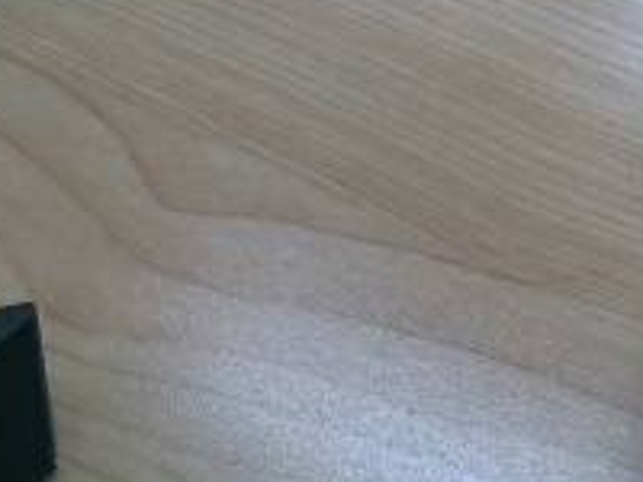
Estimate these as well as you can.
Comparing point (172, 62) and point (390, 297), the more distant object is point (172, 62).
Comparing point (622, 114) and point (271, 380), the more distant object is point (622, 114).
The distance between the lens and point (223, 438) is 10 centimetres.
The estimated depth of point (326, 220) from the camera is 11 centimetres.
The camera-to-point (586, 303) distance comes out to 11 centimetres.
